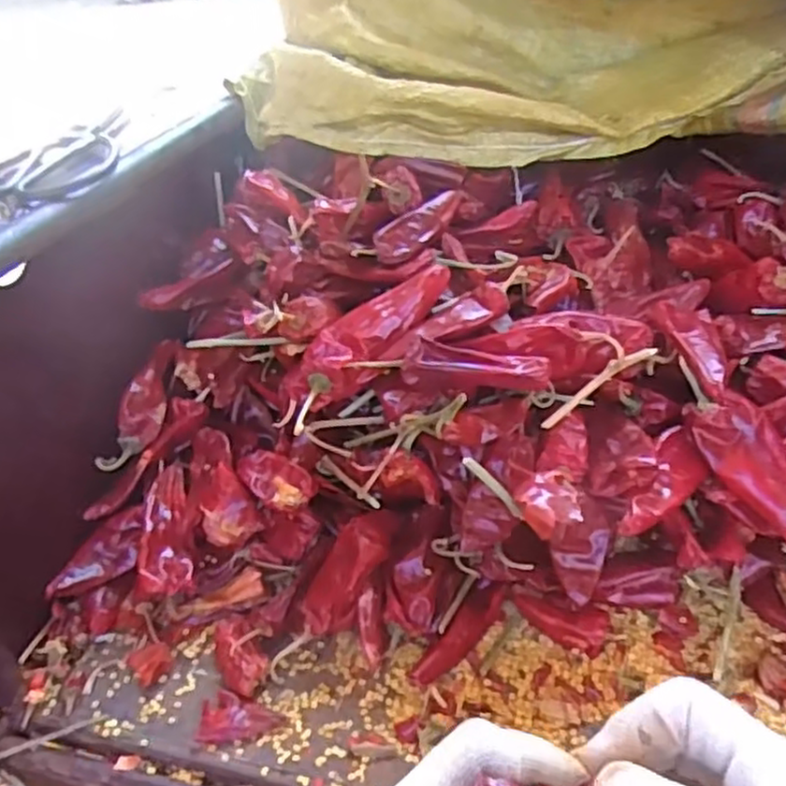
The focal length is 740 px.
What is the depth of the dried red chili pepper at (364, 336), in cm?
43.4
